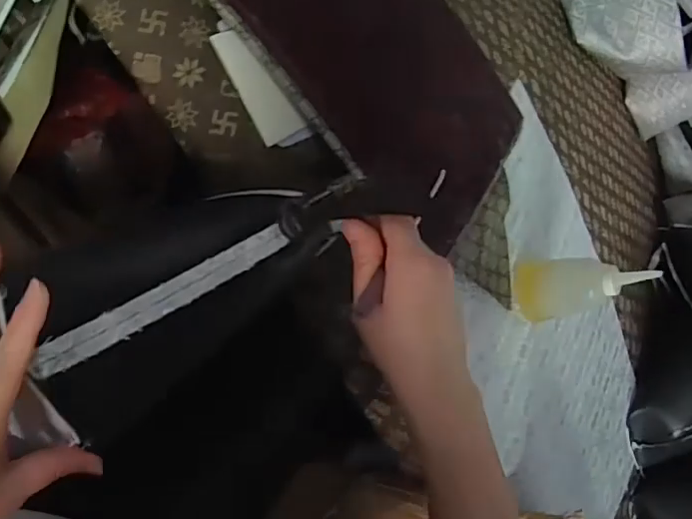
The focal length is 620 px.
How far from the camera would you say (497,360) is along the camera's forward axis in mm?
650

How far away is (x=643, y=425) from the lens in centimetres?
99.3

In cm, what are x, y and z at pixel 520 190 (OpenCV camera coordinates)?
(22.8, -8.8, 76.4)

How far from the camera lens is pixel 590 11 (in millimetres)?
1049

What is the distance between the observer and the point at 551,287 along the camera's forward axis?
670 mm

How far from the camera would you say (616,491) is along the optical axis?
939mm

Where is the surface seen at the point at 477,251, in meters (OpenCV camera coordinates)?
(0.142, -0.010, 0.648)

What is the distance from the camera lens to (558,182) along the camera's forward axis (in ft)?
2.831

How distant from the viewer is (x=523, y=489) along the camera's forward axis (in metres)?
0.666

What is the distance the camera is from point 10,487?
10.62 inches

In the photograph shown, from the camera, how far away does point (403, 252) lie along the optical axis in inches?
14.31
